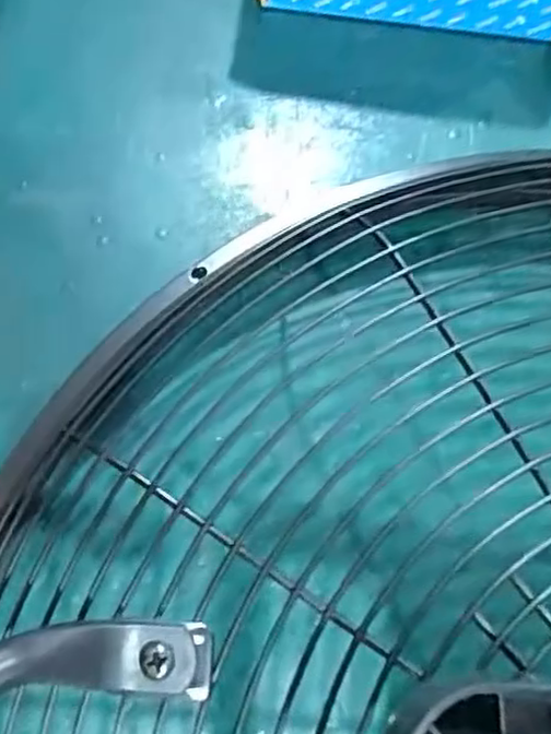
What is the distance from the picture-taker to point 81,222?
0.284 metres

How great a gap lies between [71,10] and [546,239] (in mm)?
227

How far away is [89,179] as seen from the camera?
11.43 inches

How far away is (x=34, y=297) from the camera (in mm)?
273

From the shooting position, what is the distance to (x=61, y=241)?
280 mm

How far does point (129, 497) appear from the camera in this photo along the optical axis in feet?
0.837

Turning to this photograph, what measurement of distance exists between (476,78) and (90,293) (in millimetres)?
191

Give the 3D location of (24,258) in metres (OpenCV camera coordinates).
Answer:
(-0.101, -0.043, 0.276)

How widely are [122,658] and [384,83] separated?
26.7cm

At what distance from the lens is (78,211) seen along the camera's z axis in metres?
0.285

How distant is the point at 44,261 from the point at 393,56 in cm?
17.8

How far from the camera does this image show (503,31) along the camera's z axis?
0.324 m

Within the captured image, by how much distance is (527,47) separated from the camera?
1.075ft

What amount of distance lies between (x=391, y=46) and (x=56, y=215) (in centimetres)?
16.6

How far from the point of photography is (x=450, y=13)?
31.6 centimetres

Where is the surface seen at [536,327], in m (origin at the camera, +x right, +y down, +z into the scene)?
(0.097, -0.017, 0.303)

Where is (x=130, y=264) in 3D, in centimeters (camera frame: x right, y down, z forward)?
(-5.9, -4.1, 28.3)
